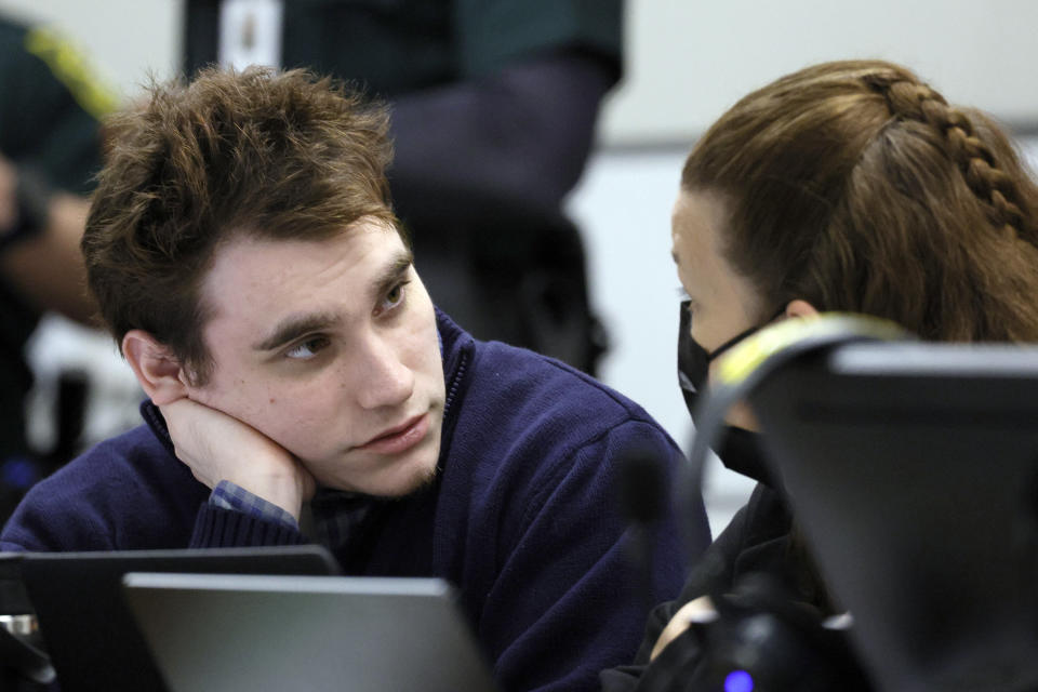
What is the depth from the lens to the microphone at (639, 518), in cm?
321.8
